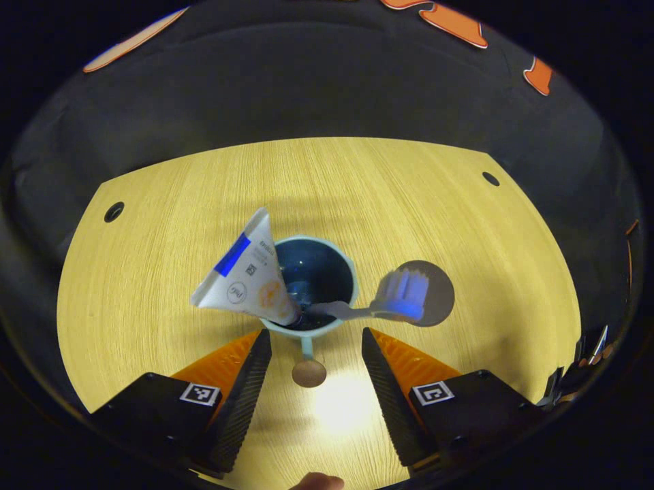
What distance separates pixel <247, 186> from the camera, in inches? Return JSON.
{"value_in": 12.3}
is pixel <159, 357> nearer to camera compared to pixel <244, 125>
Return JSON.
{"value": true}
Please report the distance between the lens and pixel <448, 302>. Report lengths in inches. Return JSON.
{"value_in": 9.9}
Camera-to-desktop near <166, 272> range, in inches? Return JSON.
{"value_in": 9.3}
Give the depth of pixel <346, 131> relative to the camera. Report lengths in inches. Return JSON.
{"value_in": 14.1}
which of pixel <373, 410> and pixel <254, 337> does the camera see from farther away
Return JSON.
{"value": "pixel <373, 410>"}
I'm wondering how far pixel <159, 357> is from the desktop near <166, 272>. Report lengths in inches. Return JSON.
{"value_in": 5.3}
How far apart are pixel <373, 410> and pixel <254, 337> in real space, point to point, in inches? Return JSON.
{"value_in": 7.4}
